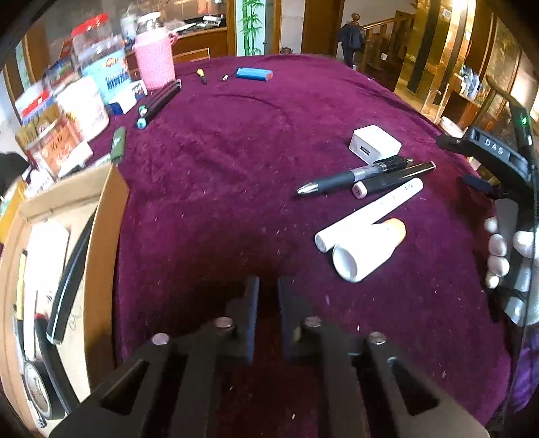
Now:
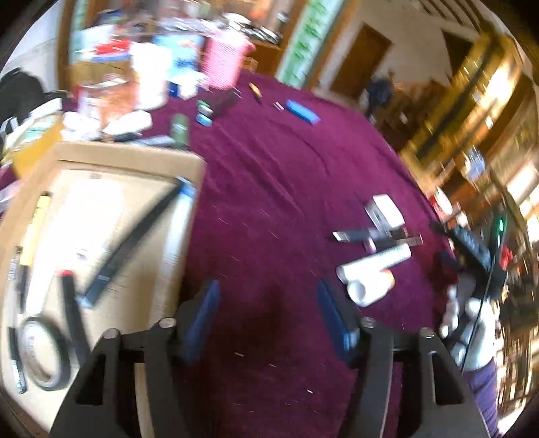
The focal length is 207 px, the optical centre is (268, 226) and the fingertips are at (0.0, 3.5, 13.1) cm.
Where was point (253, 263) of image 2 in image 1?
[194, 259]
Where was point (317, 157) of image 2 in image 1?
[277, 112]
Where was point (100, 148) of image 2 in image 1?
[45, 195]
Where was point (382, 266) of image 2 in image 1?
[381, 215]
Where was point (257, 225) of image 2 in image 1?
[198, 212]
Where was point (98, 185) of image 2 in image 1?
[47, 227]
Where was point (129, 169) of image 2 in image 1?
[70, 202]
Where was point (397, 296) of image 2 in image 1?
[418, 248]
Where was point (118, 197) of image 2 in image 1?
[62, 233]
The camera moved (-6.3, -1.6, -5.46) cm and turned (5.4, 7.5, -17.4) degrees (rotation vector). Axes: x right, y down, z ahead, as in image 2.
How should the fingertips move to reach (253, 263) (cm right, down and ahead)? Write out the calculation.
In image 1: (194, 259)
Lens distortion: small
Without the rotation = (194, 259) rotated by (-5.4, -7.5, 17.4) degrees = (150, 252)
Disparity in x = 150 - 253 = -103 px
Pixels from centre = 150 - 268 = -118 px
Depth = (focal length * move right - pixels from centre * move ahead) / disparity = (207 * (-6.3) - (-118) * (-5.46)) / (-103) = (-1304.1 - 644.28) / (-103) = -1948.38 / (-103) = 18.9 cm
Right of the camera = (x - centre x) * depth / focal length = (253 - 268) * 18.9 / 207 = -1.4 cm
Down from the camera = (y - centre y) * depth / focal length = (263 - 226) * 18.9 / 207 = 3.4 cm
Offset = (right, down, depth) - fingertips = (-1.4, 3.4, 18.9) - (0.0, 3.5, 13.1) = (-1.4, -0.1, 5.8) cm
Is that point where the fingertips would close? no
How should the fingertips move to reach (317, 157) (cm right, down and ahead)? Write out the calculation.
In image 1: (277, 112)
Lens distortion: large, but it mostly cancels out here
Without the rotation = (277, 112) rotated by (-5.4, -7.5, 17.4) degrees = (280, 140)
Disparity in x = 280 - 317 = -37 px
Pixels from centre = 280 - 268 = 12 px
Depth = (focal length * move right - pixels from centre * move ahead) / disparity = (207 * (-6.3) - 12 * (-5.46)) / (-37) = (-1304.1 - (-65.52)) / (-37) = -1238.58 / (-37) = 33.5 cm
Right of the camera ~ 8.5 cm
Down from the camera ~ -11.8 cm
Offset = (right, down, depth) - fingertips = (8.5, -11.8, 33.5) - (0.0, 3.5, 13.1) = (8.5, -15.3, 20.4) cm
Is that point where the fingertips would close? no
